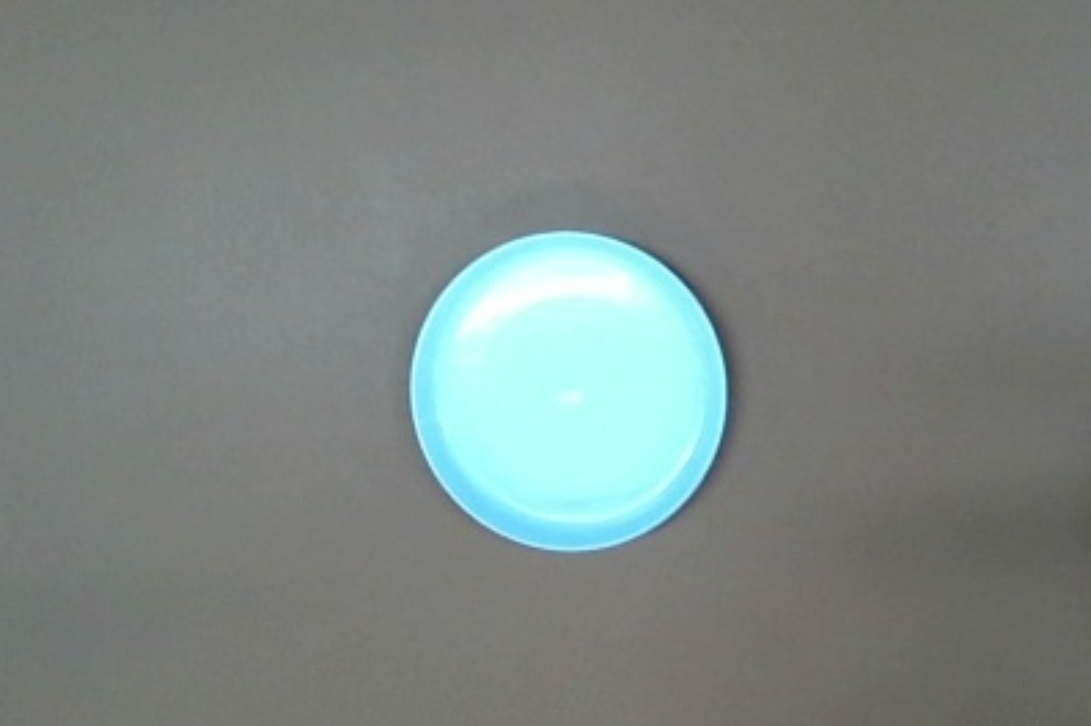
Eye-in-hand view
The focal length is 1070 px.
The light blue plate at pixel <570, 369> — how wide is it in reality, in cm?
18.4

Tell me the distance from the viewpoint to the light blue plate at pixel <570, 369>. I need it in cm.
62.8

